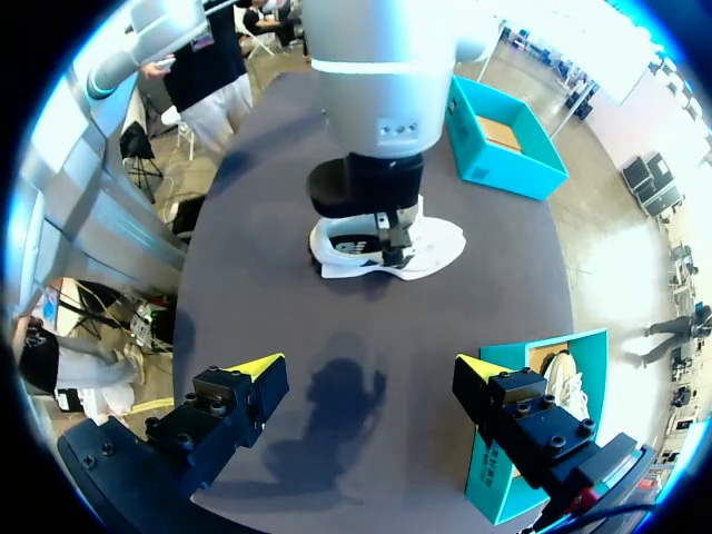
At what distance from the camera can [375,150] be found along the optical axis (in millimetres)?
152

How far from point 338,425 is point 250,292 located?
0.980 ft

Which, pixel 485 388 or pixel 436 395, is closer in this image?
pixel 485 388

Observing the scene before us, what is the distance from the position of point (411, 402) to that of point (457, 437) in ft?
0.450

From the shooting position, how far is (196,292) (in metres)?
0.393

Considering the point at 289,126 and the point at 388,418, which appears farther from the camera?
the point at 289,126

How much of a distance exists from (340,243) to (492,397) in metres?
0.368

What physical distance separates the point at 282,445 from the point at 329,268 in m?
0.355

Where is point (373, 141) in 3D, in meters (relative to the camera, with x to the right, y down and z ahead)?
(0.001, -0.091, 0.144)

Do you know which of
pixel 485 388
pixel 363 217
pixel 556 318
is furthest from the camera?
pixel 556 318

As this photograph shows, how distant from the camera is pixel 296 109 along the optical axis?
57.3 centimetres

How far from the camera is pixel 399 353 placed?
1.325ft

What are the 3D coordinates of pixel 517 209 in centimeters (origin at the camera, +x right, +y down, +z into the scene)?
(39.9, -17.5, 53.4)

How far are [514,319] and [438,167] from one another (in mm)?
414

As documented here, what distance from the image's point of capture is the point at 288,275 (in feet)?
1.398

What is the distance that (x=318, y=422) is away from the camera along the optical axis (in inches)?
13.85

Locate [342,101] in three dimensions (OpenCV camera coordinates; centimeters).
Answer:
(-1.9, -11.1, 12.1)

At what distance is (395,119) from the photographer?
126 mm

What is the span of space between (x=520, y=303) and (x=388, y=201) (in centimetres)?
42.0

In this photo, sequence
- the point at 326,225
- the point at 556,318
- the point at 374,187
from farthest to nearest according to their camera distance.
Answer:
1. the point at 556,318
2. the point at 326,225
3. the point at 374,187

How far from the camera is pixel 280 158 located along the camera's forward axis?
0.507 meters

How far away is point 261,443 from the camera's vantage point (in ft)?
1.059

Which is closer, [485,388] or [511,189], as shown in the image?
[485,388]
